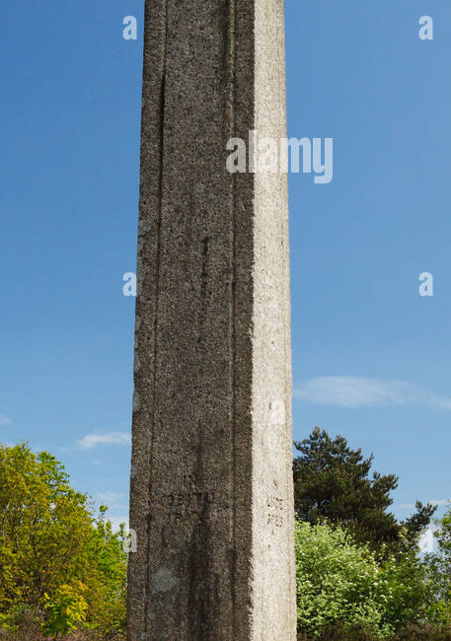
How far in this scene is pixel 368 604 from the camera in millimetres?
15175

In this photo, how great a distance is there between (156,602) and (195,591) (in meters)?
0.26

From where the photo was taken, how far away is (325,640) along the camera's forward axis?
11.9 m

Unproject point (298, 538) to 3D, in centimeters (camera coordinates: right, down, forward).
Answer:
(125, 364, 1667)

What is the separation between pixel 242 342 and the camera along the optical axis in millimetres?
5339

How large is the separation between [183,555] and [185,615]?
300 mm

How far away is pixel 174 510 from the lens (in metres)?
5.41

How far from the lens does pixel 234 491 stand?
17.2 ft

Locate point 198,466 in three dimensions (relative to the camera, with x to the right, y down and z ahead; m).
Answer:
(-0.14, 0.78, 5.35)

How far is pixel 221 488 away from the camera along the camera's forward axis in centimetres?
527

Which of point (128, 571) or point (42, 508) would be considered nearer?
point (128, 571)

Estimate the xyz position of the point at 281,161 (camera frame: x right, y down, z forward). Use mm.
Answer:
(350, -991, 5873)

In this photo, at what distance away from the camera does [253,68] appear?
5603 mm

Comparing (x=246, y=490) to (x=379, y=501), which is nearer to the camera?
(x=246, y=490)

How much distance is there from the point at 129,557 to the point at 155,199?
6.74 feet

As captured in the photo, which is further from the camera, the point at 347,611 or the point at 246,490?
the point at 347,611

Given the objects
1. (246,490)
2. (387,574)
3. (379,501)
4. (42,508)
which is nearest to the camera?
(246,490)

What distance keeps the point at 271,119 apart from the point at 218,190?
0.61 meters

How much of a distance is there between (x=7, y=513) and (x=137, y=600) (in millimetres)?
17850

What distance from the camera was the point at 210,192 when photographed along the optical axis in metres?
5.61

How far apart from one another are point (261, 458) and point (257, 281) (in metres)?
0.96

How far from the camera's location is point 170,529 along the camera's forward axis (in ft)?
17.7

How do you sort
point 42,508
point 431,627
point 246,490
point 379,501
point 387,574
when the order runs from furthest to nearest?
point 379,501
point 42,508
point 387,574
point 431,627
point 246,490
